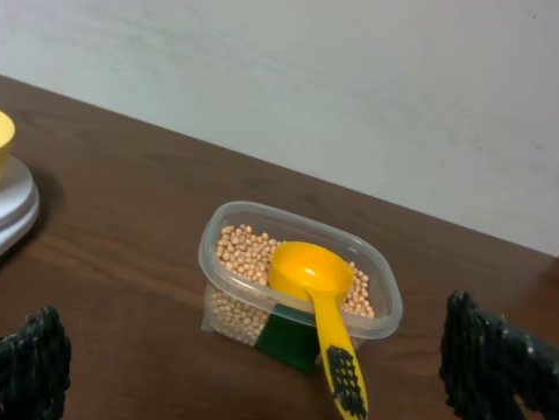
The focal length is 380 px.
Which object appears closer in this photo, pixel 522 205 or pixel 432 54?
pixel 432 54

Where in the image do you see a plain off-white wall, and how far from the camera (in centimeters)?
(366, 106), 57.4 centimeters

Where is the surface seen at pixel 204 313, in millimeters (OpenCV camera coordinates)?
(-60, 82, 296)

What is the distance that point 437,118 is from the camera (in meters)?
0.582

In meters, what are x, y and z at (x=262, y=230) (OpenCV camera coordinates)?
(-0.016, 0.018, 0.344)

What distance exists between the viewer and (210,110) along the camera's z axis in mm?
576

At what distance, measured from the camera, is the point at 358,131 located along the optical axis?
0.592 meters

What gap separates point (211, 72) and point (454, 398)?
54.0cm

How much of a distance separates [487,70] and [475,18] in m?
0.073

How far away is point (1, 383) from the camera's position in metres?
0.069

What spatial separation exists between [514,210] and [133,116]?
0.640 metres

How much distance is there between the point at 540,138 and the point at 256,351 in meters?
0.550

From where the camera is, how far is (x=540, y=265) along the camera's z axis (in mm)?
643

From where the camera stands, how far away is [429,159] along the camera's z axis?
0.614 m

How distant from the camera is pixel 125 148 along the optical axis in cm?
49.4

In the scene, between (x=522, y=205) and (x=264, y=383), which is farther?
(x=522, y=205)

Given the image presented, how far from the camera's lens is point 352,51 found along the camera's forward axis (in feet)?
1.760

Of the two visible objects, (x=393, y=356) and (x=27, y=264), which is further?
(x=393, y=356)
